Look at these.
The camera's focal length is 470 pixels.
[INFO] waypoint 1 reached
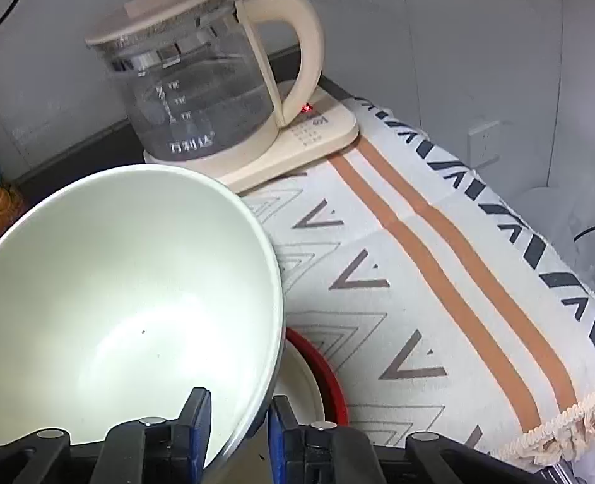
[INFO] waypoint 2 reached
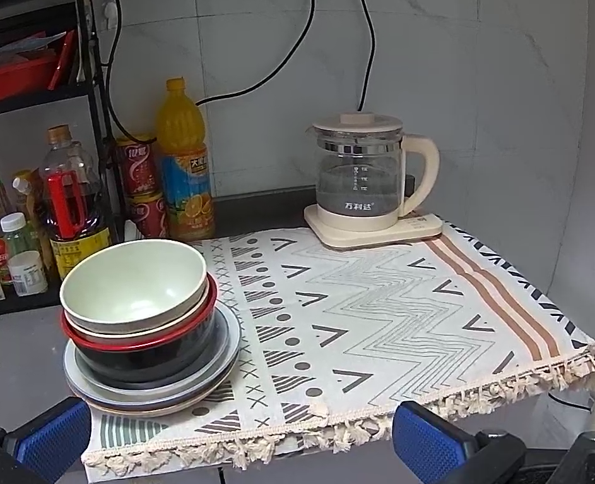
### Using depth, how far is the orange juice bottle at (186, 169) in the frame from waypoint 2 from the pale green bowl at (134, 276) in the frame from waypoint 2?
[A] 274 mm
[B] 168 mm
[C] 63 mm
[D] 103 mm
A

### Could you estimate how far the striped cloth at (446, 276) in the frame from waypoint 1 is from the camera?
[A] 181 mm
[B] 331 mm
B

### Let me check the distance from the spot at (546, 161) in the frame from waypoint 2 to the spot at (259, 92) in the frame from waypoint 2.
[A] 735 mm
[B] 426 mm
A

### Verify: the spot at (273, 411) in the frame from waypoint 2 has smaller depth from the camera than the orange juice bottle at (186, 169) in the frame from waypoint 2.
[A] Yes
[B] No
A

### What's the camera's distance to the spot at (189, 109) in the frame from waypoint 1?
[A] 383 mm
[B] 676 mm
A

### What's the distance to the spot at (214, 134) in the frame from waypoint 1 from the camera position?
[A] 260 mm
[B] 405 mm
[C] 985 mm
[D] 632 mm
B

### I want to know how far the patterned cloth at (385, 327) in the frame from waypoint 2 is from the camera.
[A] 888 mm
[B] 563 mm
B

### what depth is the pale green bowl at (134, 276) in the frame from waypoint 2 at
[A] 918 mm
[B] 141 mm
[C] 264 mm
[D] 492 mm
D

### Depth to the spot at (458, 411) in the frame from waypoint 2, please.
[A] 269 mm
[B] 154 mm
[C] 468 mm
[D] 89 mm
C

